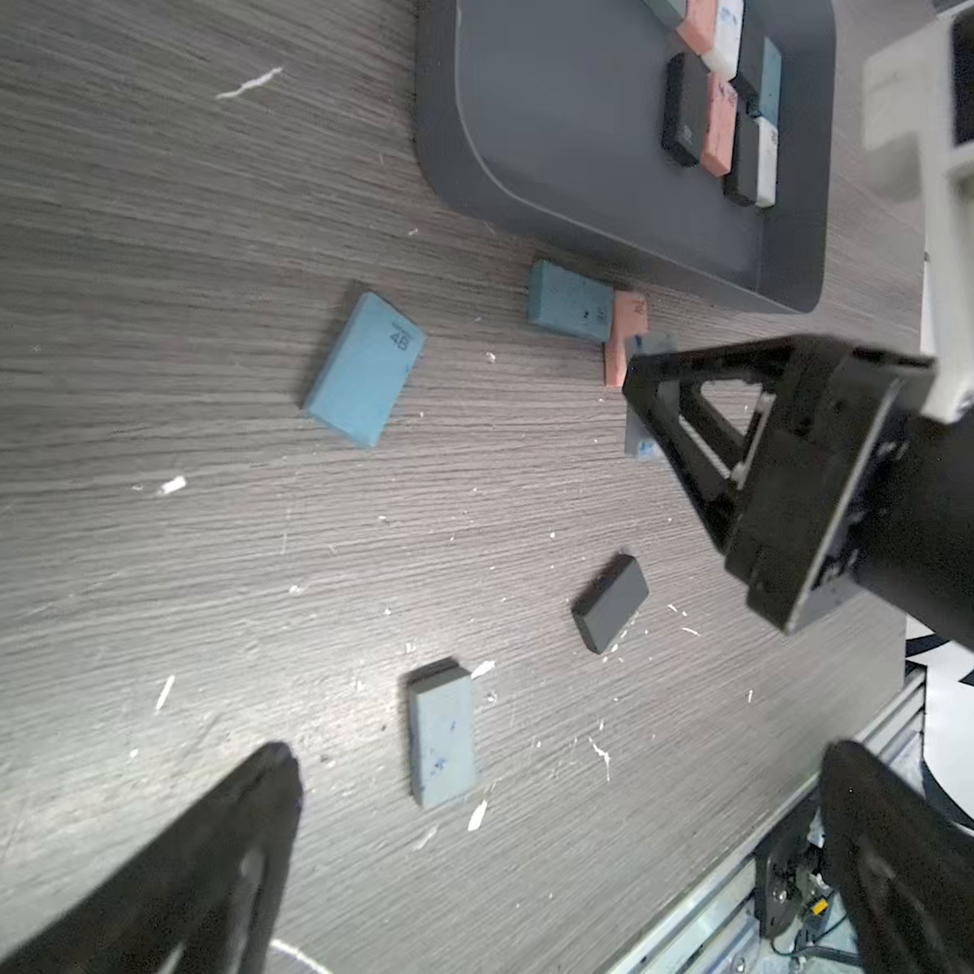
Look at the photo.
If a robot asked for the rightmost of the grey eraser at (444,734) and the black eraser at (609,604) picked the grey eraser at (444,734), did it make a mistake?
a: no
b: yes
b
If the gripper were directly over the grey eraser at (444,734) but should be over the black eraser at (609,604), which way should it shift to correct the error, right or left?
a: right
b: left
a
